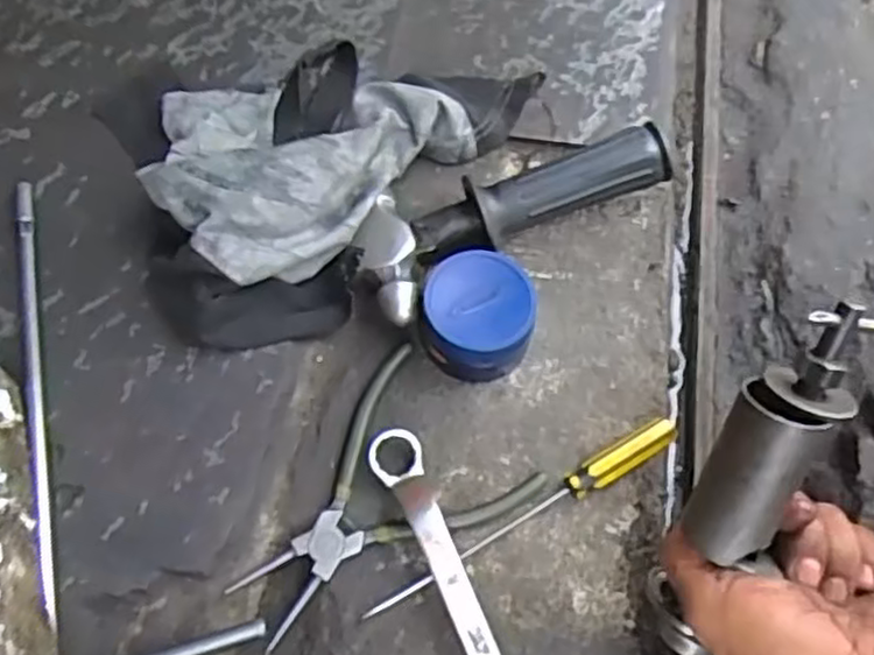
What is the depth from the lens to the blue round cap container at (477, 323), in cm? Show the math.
Edge pixels: (477, 249), (477, 382)
Actual size across the view ≈ 7.4 cm
Size in pixels = 382 − 249 = 133 px
Focal length ≈ 820 px
Depth = focal length × actual size / size in pixels = 820 × 7.4 / 133 = 45.6 cm
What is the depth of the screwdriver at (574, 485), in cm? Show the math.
Edge pixels: (363, 615), (677, 428)
Actual size across the view ≈ 18.9 cm
Size in pixels = √((677 − 363)² + (615 − 428)²) = 365 px
Depth = focal length × actual size / size in pixels = 820 × 18.9 / 365 = 42.5 cm
